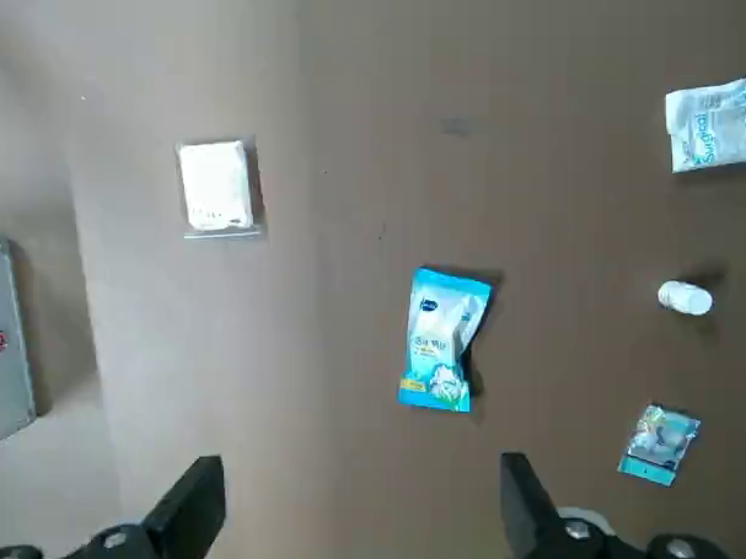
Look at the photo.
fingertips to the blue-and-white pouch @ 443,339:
439 mm
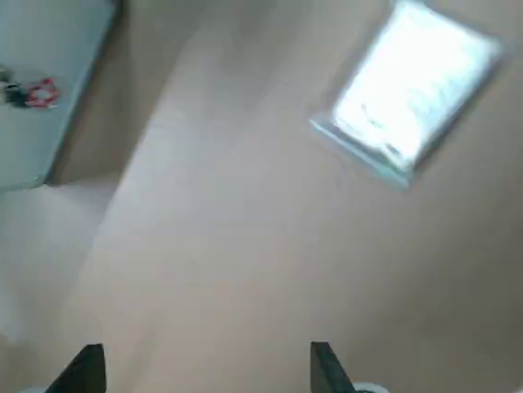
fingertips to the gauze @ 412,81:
244 mm
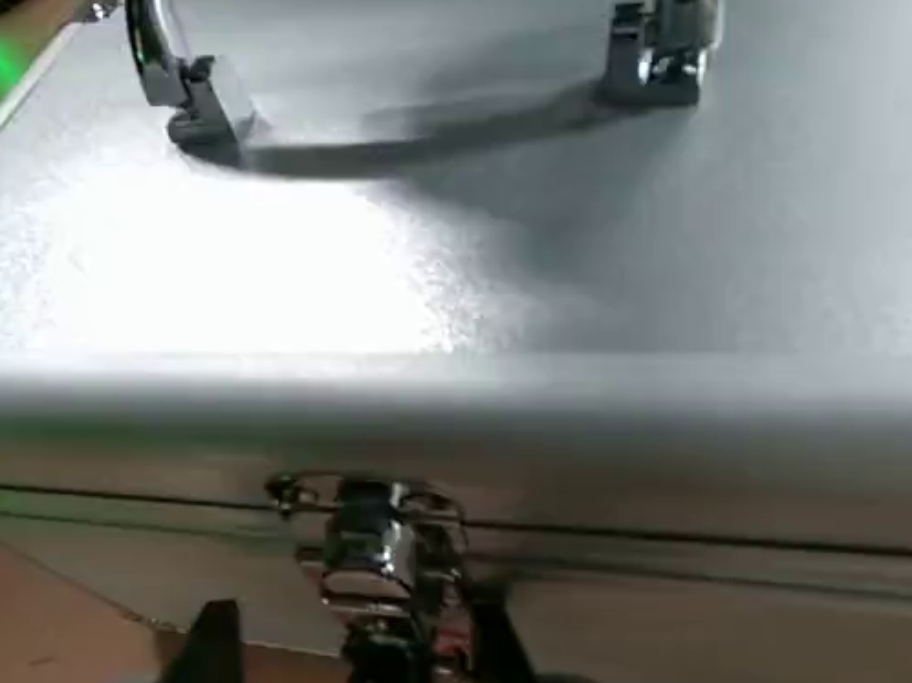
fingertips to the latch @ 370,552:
53 mm
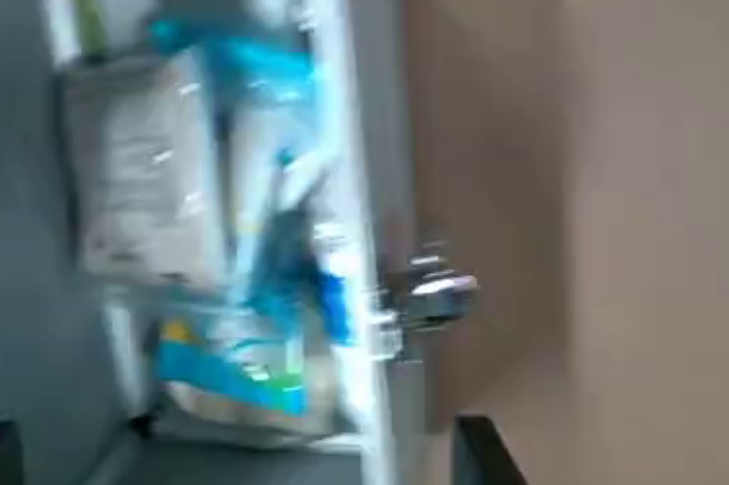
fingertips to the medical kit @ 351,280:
75 mm
